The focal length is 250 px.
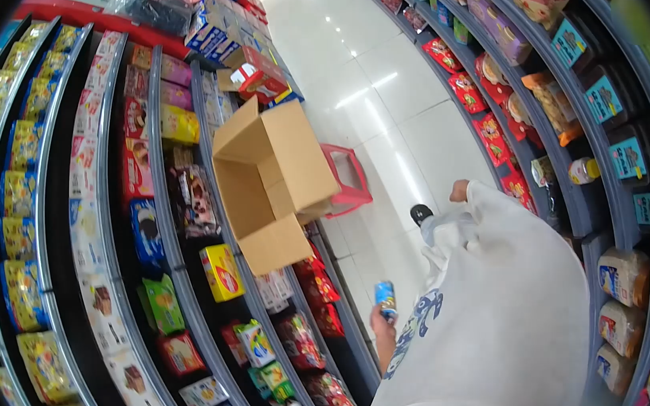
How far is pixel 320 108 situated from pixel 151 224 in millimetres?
1308

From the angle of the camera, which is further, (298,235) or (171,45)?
(171,45)

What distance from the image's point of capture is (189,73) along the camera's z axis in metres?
1.183

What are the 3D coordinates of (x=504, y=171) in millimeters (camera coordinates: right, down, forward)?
(901, -171, 993)

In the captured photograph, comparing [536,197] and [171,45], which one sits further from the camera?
[171,45]

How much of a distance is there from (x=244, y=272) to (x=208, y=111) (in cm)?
93.1

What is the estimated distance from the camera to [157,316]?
608 mm

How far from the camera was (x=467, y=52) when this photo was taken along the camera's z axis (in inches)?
30.73

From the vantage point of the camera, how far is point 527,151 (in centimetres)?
70.5

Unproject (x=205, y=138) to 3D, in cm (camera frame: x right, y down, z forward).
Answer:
(-58.3, -31.9, 106.9)

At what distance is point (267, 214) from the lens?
116.4cm

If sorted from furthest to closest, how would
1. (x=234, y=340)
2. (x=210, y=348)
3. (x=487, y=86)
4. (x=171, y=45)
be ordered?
(x=171, y=45), (x=234, y=340), (x=487, y=86), (x=210, y=348)

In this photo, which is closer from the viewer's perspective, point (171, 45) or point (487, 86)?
point (487, 86)

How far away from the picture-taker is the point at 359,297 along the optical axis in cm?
147.9

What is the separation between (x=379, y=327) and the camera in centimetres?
60.2

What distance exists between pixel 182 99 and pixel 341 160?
103.1 cm

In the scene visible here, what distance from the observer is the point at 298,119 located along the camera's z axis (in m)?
0.812

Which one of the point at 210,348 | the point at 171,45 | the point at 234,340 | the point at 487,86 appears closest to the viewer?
the point at 210,348

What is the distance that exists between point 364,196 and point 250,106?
0.804m

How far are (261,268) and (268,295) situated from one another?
0.677ft

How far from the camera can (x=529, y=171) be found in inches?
27.57

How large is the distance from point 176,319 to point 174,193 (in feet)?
1.633

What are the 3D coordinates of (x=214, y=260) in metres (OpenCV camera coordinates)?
(-0.420, 0.214, 0.845)
